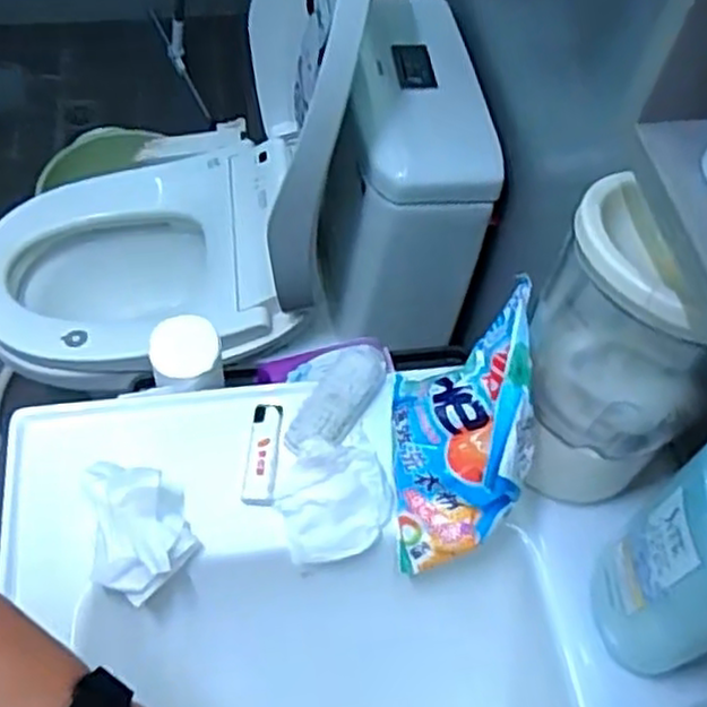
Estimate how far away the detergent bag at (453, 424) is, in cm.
55.7
